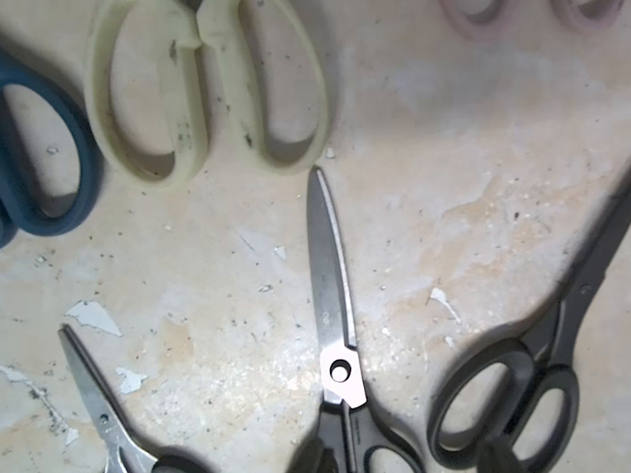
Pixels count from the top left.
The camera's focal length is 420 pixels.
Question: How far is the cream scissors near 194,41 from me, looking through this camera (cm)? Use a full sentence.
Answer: From the viewpoint of this photo, the cream scissors near 194,41 are 15.6 cm away.

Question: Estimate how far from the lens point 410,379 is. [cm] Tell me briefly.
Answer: The camera is separated from point 410,379 by 19.2 cm.

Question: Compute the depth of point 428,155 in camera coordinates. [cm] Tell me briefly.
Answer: Point 428,155 lies at roughly 16.5 cm from the camera.

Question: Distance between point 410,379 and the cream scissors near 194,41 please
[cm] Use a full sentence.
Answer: From point 410,379 to the cream scissors near 194,41 it is 15.9 cm.

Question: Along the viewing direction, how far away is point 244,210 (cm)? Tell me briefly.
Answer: The picture puts point 244,210 at a depth of 17.5 cm.

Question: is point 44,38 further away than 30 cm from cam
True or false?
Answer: False

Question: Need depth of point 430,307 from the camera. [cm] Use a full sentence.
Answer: The estimated depth of point 430,307 from the camera is 18.3 cm.

